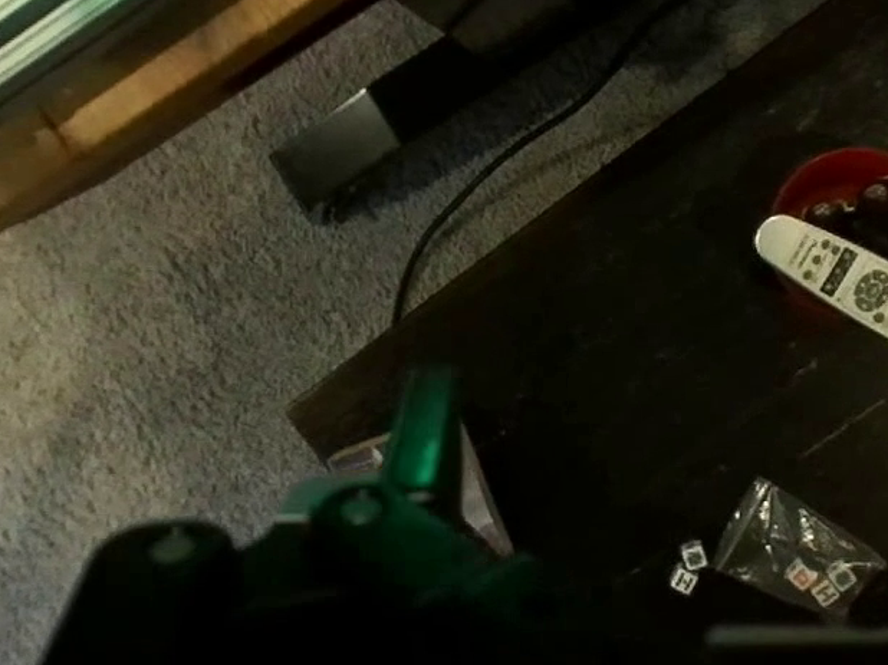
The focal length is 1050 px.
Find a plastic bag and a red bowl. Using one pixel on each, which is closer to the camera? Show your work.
Plastic bag: pixel (789, 552), depth ≈ 81.6 cm
Red bowl: pixel (839, 171), depth ≈ 72.9 cm
Compare the depths: 72.9 < 81.6
Closer to the camera: red bowl
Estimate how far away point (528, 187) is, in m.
1.222
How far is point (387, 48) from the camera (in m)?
1.212
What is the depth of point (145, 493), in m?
1.307
